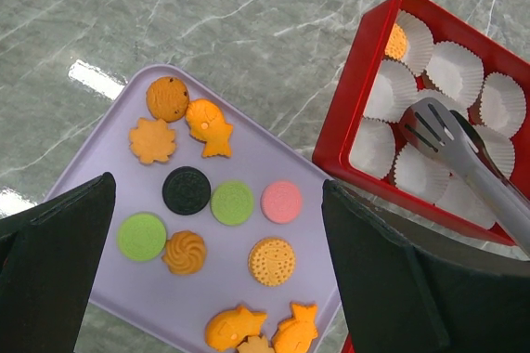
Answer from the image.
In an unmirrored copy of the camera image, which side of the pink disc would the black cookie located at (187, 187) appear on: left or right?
left
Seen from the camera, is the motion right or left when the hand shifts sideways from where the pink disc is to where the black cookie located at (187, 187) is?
left
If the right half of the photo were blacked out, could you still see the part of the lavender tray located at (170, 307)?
yes
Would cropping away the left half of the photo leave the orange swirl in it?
no
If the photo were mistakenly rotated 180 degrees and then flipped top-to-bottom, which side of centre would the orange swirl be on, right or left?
right
